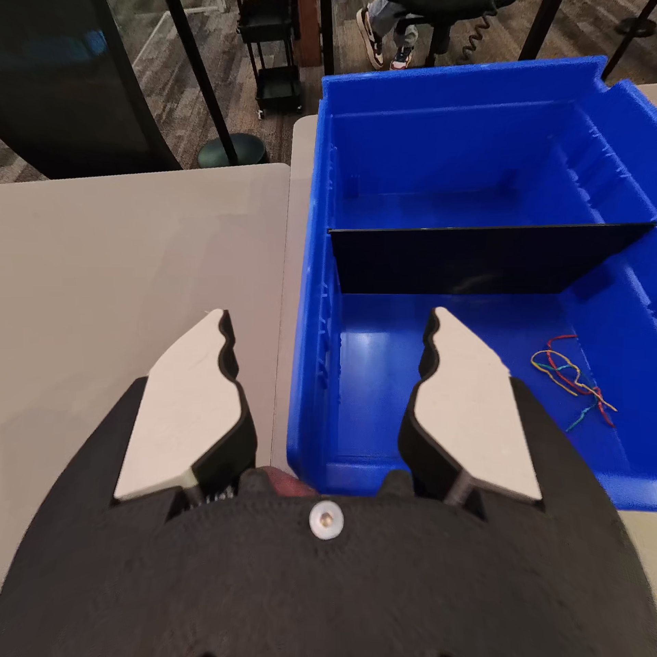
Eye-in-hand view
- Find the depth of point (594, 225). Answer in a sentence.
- The distance between the lens and point (594, 225) is 16 centimeters.
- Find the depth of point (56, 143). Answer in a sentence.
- The distance between the lens and point (56, 143) is 62 centimeters.
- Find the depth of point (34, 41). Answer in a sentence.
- The distance between the lens and point (34, 41) is 49 centimeters.
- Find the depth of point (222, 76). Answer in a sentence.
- The distance between the lens and point (222, 76) is 203 centimeters.
